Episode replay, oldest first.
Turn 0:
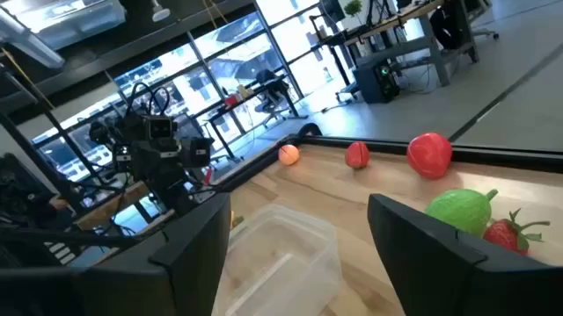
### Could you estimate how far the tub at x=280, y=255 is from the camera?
Around 1.4 ft.

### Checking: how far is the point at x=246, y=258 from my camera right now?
Around 1.4 ft.

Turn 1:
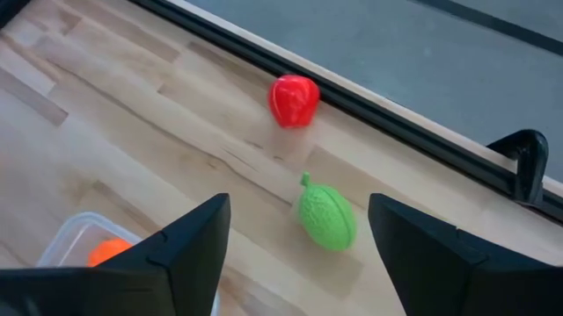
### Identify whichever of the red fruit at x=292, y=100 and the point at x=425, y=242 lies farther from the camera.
The red fruit at x=292, y=100.

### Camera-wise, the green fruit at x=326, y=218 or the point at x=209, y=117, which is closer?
The green fruit at x=326, y=218.

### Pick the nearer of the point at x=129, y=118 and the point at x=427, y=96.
The point at x=129, y=118.

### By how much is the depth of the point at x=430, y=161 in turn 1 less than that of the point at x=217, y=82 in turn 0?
12.8 ft.

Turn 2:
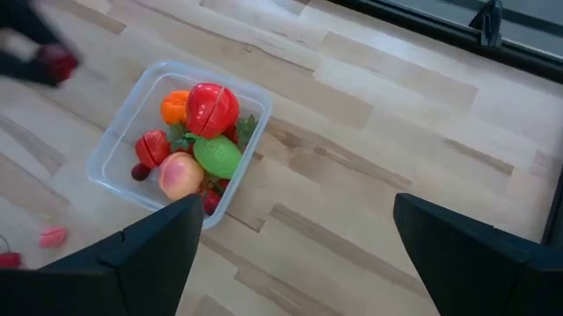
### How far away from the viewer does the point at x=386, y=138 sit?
Around 1.2 ft.

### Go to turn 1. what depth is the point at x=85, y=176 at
Around 1.2 ft.

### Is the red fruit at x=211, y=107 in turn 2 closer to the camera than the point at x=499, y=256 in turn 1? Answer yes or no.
No.

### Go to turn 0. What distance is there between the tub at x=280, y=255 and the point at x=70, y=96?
Around 14.2 ft.

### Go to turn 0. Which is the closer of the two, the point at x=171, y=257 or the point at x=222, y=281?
The point at x=171, y=257.

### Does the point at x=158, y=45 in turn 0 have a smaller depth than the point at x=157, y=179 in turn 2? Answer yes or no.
No.

